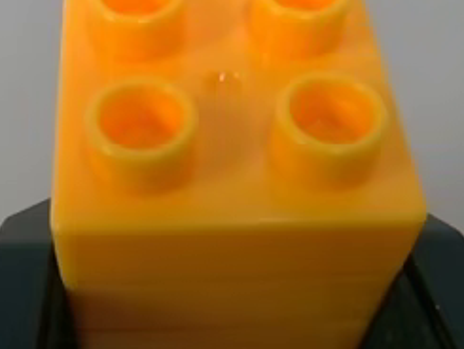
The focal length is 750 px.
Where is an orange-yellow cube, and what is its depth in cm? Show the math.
Position in the image: (237, 211)
Edge pixels: (54, 181), (413, 168)
Size in pixels = √((413 - 54)² + (181 - 168)²) = 359 px
True size ≈ 3.3 cm
Distance from the camera = focal length × true size / size in pixels = 750 × 3.3 / 359 = 6.9 cm
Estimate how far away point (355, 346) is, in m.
0.079
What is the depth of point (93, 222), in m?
0.066
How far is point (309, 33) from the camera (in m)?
0.074
